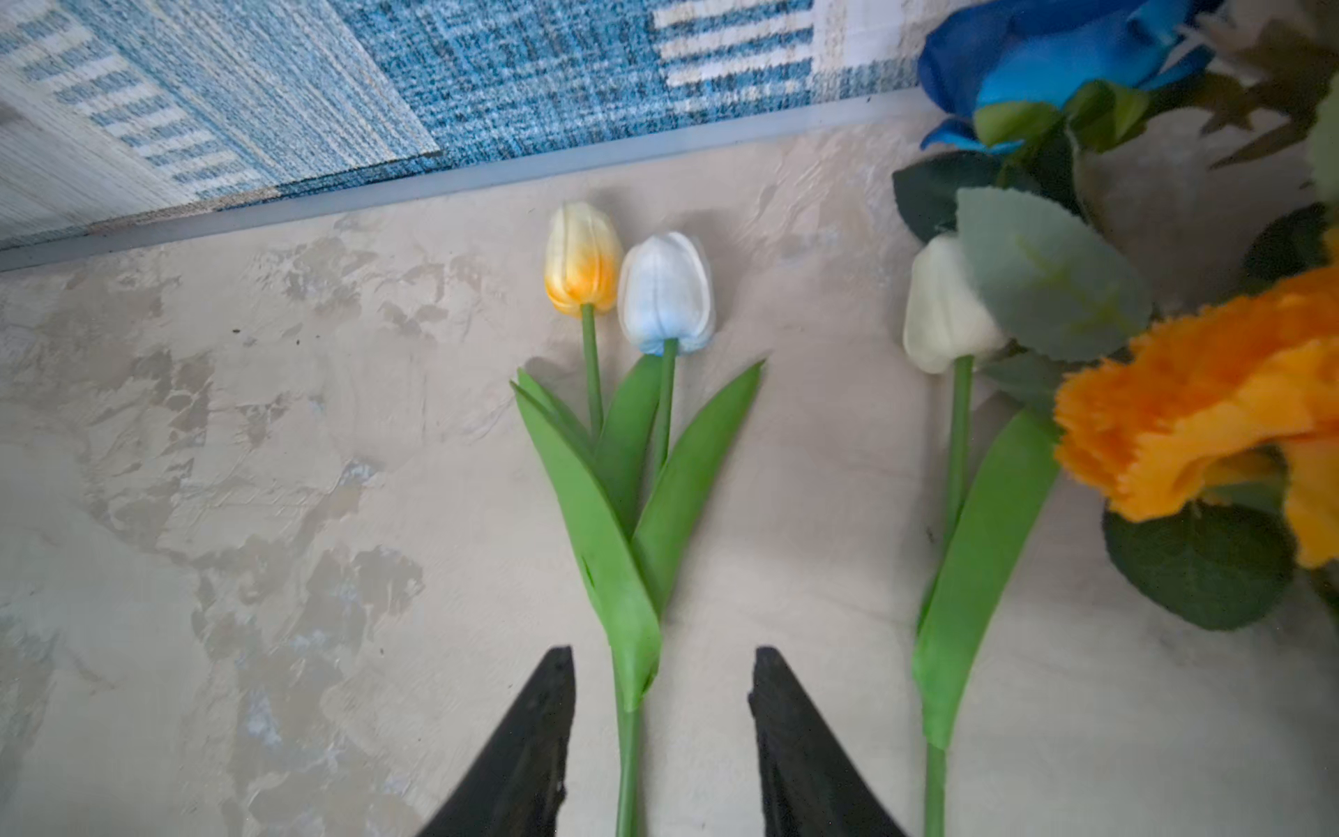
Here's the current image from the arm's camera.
Query: how long is the thing, the white tulip at x=943, y=311
Result: ~1.3 inches
Query: Tell me how far into the scene the pale-blue tulip at x=667, y=291 sits, measured from the camera.
Result: ~6.4 inches
Query: Out of the orange flower at x=1216, y=414 and the yellow tulip at x=583, y=261, which is closer in?
Result: The orange flower
